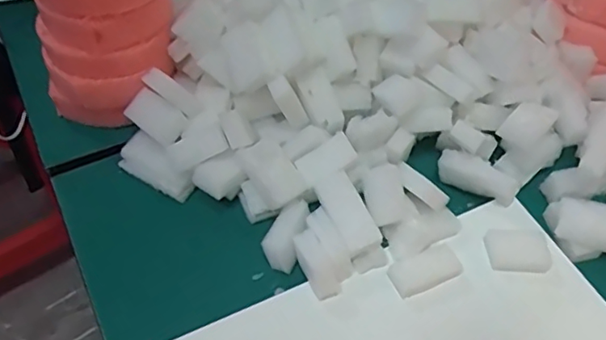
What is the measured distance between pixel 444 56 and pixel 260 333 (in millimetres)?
257

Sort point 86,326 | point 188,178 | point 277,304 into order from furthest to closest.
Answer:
point 86,326 → point 188,178 → point 277,304

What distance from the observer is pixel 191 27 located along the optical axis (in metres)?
0.428

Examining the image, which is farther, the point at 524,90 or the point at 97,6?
the point at 524,90

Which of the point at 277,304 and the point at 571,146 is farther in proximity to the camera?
the point at 571,146

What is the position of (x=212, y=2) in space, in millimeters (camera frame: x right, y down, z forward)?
(-71, -133, 438)

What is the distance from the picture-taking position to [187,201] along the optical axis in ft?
1.444

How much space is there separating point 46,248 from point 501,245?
3.243ft

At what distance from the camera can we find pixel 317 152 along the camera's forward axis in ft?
1.377

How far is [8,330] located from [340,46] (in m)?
1.051

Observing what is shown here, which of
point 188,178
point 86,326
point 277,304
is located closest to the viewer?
point 277,304

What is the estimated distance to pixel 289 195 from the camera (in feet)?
1.374

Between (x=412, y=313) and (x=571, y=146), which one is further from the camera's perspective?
(x=571, y=146)

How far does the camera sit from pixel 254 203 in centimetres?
42.6

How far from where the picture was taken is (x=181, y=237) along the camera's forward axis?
1.445 feet

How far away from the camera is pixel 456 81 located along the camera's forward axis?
0.454 m

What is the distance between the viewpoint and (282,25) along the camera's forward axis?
16.94 inches

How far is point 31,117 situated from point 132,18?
387 mm

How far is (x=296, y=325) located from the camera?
37.6cm

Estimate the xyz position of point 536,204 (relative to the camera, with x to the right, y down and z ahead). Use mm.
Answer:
(190, 28, 452)

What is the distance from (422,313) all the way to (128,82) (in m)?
0.283

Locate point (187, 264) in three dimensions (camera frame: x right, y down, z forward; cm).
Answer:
(-8.9, 7.3, 43.5)

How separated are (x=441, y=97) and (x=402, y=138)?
0.052 meters
